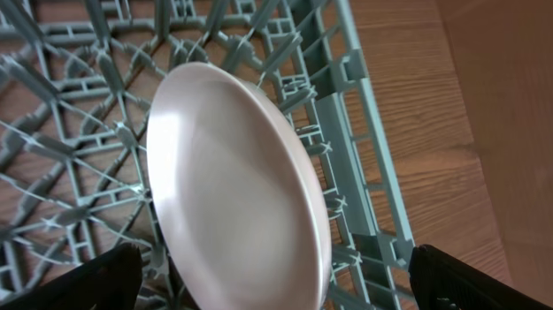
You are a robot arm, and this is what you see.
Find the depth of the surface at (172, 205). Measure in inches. It's roughly 8.8 in from the lens.
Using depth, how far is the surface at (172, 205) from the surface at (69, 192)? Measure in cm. They're about 10.3 cm apart.
